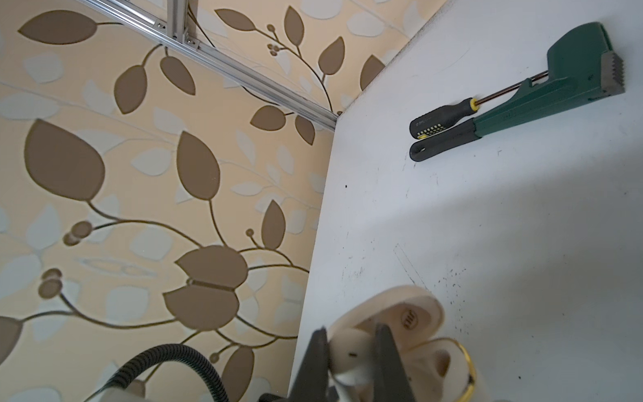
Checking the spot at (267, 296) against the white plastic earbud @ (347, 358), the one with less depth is the white plastic earbud @ (347, 358).
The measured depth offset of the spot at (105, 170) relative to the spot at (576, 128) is 34.8 centimetres.
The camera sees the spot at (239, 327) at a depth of 59.1 centimetres.
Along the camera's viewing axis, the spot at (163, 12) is 63.0 centimetres out.
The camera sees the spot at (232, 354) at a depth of 57.5 centimetres.
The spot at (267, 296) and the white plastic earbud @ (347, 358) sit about 58.0 centimetres from each other.
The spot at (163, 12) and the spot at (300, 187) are 47.8 centimetres apart.
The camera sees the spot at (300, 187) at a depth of 73.0 centimetres.
